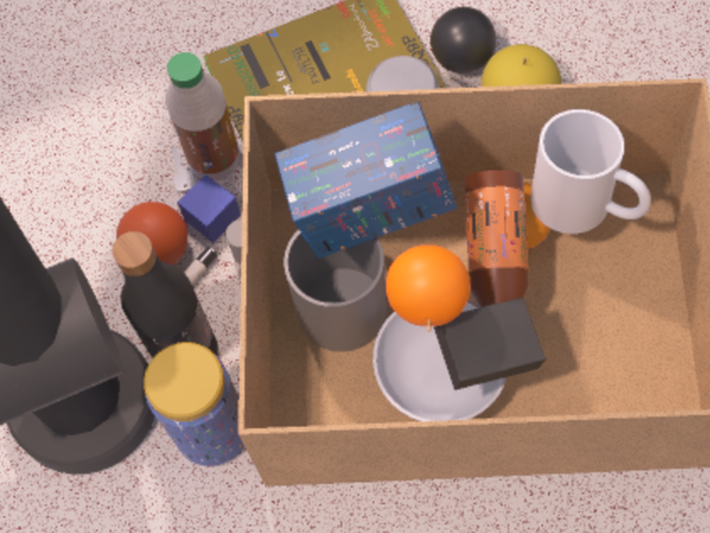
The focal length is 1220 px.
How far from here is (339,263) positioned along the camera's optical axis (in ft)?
3.793

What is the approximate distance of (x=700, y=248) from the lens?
1.072m

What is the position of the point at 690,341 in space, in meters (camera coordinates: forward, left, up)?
(1.122, -0.312, -0.070)

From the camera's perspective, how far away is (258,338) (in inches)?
41.62

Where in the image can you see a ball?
(462, 39)

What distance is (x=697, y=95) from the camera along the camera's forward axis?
106.0cm

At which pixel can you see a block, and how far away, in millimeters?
(209,208), 1163 millimeters

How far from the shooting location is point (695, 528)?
1057mm

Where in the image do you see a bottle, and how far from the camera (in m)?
[201, 118], 1.113 m

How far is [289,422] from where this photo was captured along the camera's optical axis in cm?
111.3

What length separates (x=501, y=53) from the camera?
1187 mm

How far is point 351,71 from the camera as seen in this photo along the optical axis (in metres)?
1.246

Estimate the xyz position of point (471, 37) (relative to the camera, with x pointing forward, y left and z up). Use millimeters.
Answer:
(1197, -115, 226)
